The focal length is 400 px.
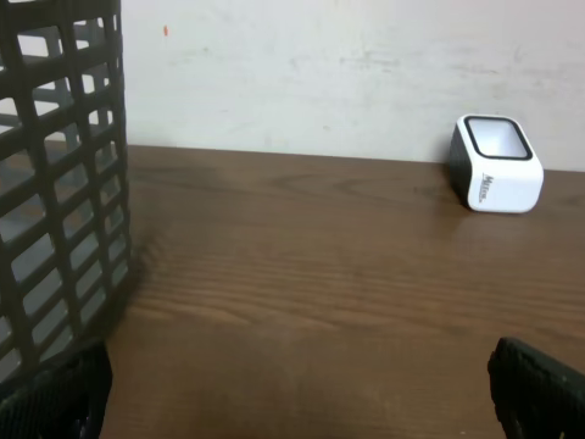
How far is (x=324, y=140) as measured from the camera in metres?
0.608

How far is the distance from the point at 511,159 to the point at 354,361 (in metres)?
0.334

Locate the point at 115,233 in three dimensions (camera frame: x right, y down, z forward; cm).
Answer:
(-12.2, 1.0, 27.3)

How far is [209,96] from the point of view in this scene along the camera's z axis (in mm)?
582

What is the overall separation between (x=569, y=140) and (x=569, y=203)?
12.8 cm

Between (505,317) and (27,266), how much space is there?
1.156ft

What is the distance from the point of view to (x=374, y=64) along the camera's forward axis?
54.7cm

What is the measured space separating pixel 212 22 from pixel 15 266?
43.6 cm

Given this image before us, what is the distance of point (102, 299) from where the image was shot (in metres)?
0.276

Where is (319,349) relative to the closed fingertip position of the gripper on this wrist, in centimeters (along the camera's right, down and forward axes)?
(2.1, 6.5, 20.7)

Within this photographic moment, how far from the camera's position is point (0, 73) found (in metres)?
0.160

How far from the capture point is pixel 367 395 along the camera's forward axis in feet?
0.886

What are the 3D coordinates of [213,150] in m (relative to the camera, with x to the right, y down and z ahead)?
(-0.123, -0.108, 0.624)

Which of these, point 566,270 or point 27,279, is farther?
point 566,270

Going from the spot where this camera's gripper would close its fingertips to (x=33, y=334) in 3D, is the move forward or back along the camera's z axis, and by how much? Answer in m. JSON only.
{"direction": "forward", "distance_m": 0.115}

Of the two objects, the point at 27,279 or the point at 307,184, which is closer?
the point at 27,279

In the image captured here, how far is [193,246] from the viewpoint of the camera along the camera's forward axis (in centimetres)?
40.8

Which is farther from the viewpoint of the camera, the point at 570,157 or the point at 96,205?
the point at 570,157

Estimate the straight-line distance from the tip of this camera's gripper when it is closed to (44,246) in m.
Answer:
0.181

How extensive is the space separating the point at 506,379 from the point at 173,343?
263mm

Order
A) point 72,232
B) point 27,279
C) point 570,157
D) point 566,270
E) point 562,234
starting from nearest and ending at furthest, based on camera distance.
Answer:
point 27,279 < point 72,232 < point 566,270 < point 562,234 < point 570,157

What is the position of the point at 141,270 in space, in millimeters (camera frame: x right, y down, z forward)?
(-141, 48, 373)

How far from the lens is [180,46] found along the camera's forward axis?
1.799 ft

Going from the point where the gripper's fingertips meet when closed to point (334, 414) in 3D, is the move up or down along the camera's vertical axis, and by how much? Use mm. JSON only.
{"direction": "down", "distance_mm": 94}

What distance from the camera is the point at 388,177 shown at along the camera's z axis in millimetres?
567

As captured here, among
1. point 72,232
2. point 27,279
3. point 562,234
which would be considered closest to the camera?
point 27,279

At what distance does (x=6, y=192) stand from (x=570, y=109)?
0.676 meters
